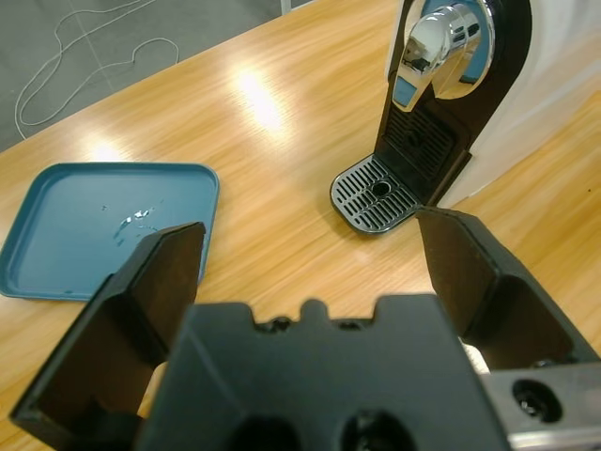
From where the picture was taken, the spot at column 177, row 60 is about 1.521 meters away.
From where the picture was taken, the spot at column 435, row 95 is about 0.189 meters away.
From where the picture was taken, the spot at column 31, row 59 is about 1.647 meters away.
